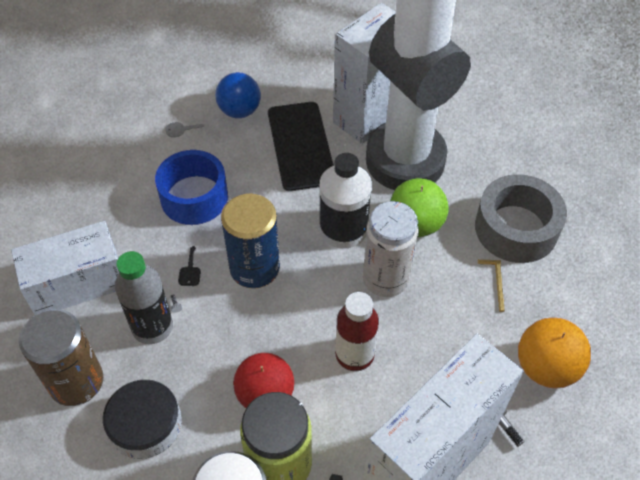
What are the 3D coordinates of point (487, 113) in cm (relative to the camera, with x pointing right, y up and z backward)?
(25.3, 19.1, -122.2)

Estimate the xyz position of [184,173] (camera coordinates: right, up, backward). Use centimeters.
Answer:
(-19.1, 9.4, -113.9)

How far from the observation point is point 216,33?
52.01 inches

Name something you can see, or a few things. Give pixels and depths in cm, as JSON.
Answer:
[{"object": "bottle", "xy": [142, 299], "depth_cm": 91.6}, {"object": "jar", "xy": [389, 249], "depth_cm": 94.4}]

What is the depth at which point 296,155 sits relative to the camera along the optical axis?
1.163 m

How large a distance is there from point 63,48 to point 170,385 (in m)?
0.629

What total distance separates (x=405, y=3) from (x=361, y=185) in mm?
224

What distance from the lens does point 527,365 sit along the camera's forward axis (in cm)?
93.5

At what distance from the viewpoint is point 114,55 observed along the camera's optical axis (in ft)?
4.236

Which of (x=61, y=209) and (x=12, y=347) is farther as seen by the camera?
(x=61, y=209)

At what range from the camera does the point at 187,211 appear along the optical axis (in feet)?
3.532

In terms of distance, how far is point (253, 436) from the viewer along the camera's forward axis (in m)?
0.807

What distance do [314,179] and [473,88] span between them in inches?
12.15

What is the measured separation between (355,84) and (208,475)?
563 mm

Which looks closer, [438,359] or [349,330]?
[349,330]

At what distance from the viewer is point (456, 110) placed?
1225mm

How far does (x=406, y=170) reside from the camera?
1113 millimetres

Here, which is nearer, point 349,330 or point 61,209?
point 349,330
